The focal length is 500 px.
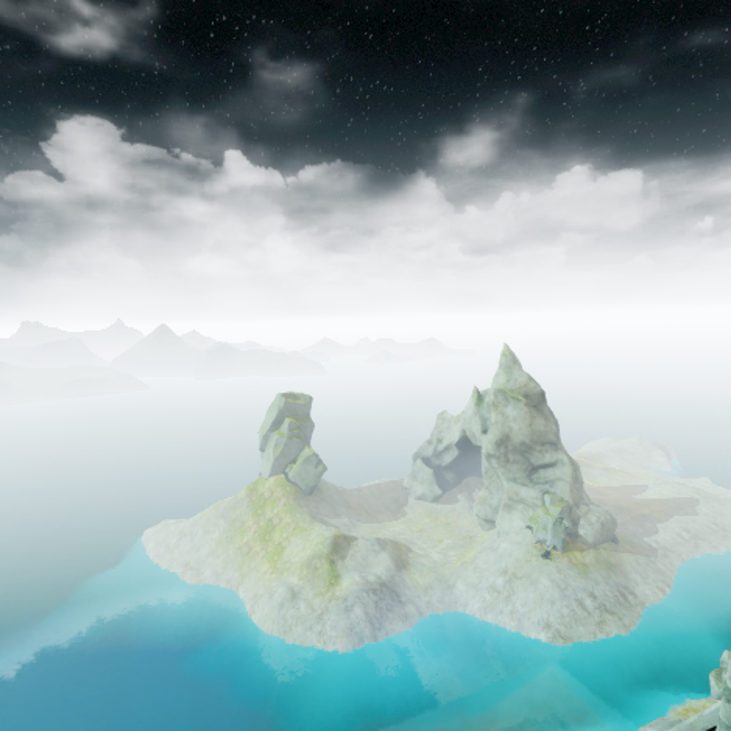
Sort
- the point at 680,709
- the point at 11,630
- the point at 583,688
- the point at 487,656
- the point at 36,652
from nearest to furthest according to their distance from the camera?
the point at 680,709 → the point at 583,688 → the point at 487,656 → the point at 36,652 → the point at 11,630

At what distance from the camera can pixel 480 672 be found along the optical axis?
57511 mm

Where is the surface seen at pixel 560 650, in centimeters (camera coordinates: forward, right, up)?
(5815, 2287, -3376)

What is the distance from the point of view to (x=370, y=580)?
66.4m

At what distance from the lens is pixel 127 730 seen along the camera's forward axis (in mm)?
56626

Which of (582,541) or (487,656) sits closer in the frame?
(487,656)

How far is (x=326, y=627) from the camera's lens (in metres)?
60.8

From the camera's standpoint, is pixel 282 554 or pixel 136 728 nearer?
pixel 136 728

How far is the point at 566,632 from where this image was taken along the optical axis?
2356 inches

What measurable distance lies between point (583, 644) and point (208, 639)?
48325 mm

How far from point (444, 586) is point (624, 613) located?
22.6 meters

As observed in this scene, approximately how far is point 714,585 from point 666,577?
7.60m

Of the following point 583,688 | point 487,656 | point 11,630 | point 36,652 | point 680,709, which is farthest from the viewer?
point 11,630

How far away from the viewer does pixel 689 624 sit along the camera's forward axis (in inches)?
2480

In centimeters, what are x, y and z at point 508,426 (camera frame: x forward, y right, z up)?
(7921, 2278, -1002)

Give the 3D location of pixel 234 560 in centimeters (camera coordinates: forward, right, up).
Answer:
(7687, -2033, -3060)

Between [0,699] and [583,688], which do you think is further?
[0,699]

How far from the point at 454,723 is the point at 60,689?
49.9m

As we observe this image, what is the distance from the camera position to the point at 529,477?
79.3 metres

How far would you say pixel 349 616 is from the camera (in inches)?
2424

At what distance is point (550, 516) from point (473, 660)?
2190 cm

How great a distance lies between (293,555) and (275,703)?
1911 cm

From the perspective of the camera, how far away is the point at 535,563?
66.7 metres
